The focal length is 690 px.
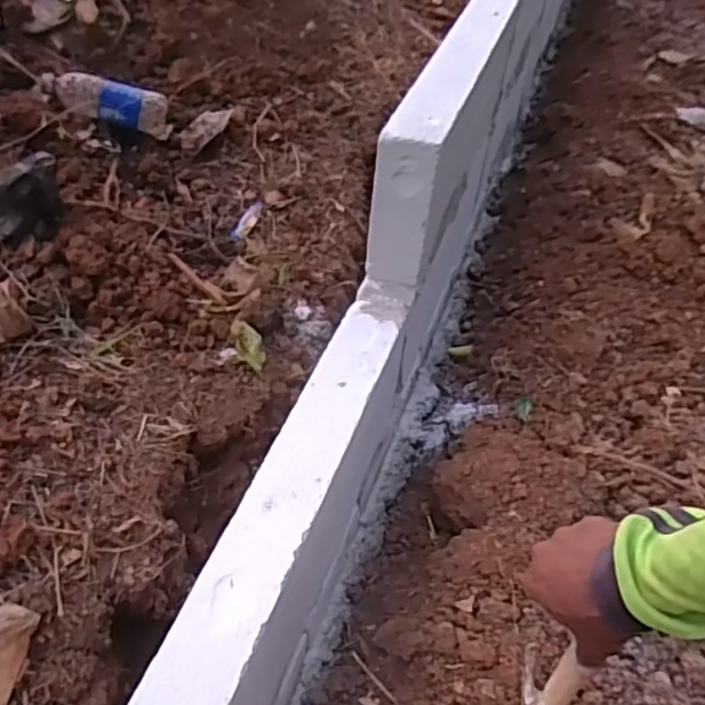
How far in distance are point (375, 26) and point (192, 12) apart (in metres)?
0.553

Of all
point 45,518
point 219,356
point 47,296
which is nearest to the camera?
point 45,518

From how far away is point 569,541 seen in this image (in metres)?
0.555

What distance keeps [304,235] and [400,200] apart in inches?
15.52

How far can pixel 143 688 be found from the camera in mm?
515

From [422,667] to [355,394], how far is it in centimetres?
31.0

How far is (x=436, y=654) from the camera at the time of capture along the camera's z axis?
2.427 feet

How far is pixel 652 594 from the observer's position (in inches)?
18.13

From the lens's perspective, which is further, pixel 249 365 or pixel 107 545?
pixel 249 365

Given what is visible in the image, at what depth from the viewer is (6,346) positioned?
799 millimetres

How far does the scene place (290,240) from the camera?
121.3cm

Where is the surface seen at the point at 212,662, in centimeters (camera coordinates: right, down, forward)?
(-11.6, 25.6, 53.7)

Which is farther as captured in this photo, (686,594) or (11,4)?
(11,4)

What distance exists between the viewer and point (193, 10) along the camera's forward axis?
145.0cm

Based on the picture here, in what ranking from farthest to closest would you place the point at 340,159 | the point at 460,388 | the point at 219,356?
the point at 340,159 > the point at 460,388 > the point at 219,356

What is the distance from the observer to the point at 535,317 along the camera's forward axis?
3.969ft

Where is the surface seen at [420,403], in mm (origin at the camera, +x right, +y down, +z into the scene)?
(108, 88, 1164)

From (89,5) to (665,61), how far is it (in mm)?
1719

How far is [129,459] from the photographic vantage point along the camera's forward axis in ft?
2.508

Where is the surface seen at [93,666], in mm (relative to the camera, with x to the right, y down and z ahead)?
(-258, 313, 633)

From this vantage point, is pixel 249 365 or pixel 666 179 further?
pixel 666 179

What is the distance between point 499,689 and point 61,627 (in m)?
0.446

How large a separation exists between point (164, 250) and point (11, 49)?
53.7 cm
